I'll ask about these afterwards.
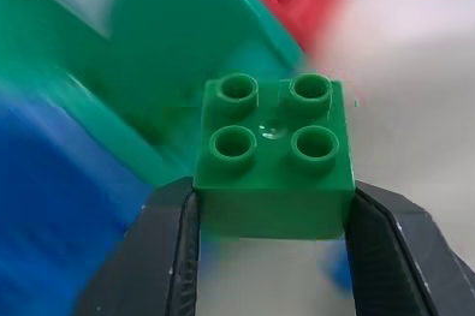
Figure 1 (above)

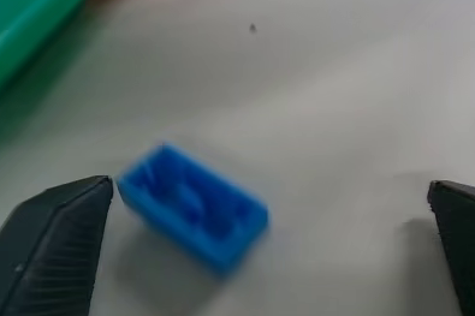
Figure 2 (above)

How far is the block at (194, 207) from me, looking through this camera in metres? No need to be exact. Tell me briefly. Maybe 0.10 meters.
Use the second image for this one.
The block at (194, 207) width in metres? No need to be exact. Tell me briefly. I'd put it at 0.02 meters.
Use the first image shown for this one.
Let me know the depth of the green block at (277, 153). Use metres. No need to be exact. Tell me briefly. The camera is 0.10 meters from the green block at (277, 153).
